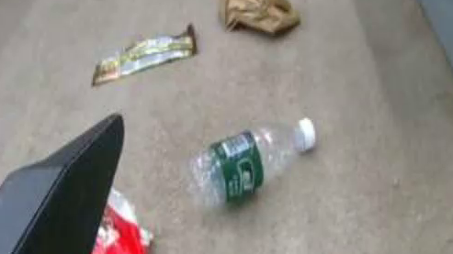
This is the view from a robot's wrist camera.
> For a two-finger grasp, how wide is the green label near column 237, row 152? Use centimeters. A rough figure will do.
5 centimeters.
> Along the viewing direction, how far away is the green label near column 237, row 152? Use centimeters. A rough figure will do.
56 centimeters.
